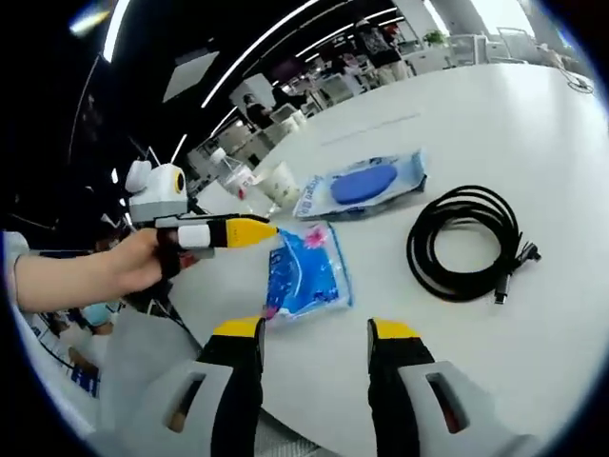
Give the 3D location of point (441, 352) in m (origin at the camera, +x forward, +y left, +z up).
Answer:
(0.105, -0.092, -0.088)

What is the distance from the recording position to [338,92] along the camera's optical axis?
2.454 metres

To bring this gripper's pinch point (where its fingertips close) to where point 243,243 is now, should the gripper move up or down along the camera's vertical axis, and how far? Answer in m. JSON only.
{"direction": "up", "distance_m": 0.045}

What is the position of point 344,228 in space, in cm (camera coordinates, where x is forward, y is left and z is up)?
(25.7, -3.9, 0.4)

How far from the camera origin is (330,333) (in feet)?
0.560

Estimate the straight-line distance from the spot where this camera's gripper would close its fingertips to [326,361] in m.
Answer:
0.064

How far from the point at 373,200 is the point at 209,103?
592.9 cm

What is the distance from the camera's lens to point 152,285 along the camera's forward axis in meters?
0.182

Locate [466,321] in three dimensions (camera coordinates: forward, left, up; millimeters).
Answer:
(107, -113, -67)

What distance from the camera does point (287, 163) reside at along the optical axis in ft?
2.041

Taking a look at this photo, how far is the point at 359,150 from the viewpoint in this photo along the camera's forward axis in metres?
0.388

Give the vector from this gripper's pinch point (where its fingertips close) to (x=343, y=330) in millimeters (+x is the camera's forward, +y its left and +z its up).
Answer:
(38, -15, -34)

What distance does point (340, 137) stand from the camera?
1.685 feet

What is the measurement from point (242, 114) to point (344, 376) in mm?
5872

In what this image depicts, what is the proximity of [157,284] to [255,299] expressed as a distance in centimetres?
14.0

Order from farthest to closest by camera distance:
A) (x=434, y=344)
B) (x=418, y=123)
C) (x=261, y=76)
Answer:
(x=261, y=76), (x=418, y=123), (x=434, y=344)

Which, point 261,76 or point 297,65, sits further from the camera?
point 261,76

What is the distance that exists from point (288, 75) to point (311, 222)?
366.0 cm

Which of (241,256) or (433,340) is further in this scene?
(241,256)

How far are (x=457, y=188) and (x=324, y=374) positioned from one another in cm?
21.8

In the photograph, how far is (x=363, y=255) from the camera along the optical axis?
21.1 cm

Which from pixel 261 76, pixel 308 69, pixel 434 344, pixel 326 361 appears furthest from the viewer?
pixel 261 76

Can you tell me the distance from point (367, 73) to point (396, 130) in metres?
2.952

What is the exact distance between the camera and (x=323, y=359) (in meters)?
0.156

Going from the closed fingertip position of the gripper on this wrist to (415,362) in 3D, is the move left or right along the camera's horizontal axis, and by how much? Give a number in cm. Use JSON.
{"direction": "right", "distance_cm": 2.5}

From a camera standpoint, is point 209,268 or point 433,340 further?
point 209,268

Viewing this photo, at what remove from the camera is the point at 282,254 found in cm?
28.6
